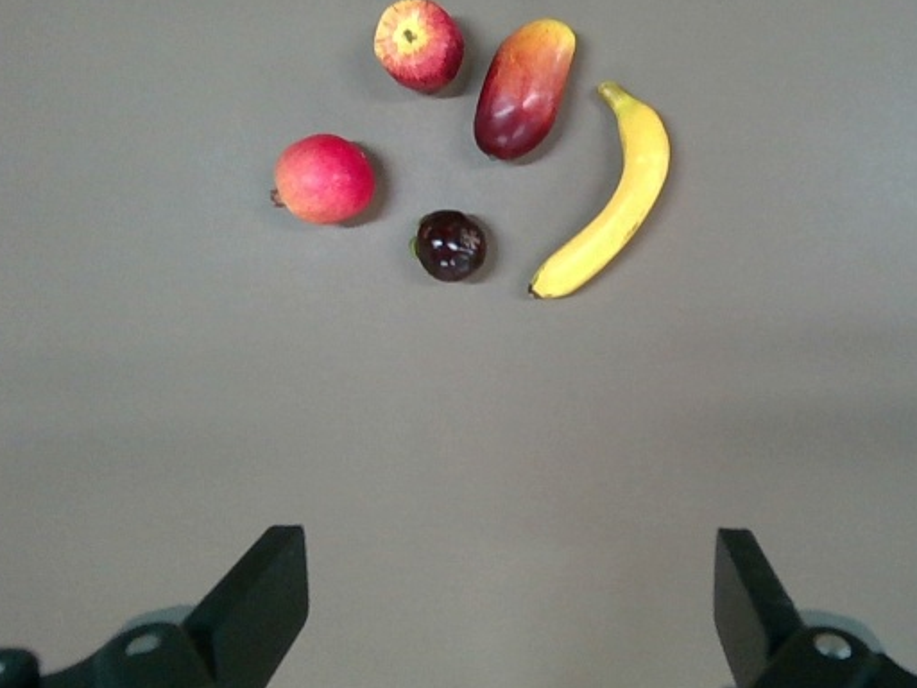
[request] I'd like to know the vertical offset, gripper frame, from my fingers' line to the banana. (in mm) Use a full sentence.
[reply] According to the wrist camera, the banana sits relative to the claw's center line at 80 mm up.
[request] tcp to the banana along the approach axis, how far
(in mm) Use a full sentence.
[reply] Only counting the approach direction, the banana is forward of the fingertip plane by 415 mm.
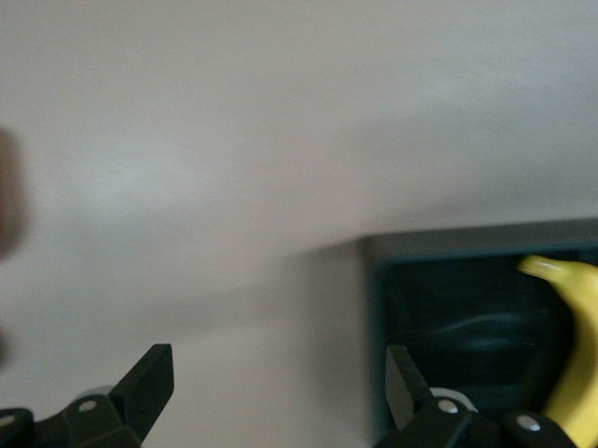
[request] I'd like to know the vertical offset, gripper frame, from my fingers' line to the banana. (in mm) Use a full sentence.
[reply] According to the wrist camera, the banana sits relative to the claw's center line at 106 mm down.
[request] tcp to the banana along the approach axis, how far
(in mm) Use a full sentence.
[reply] Only counting the approach direction, the banana is forward of the fingertip plane by 141 mm.
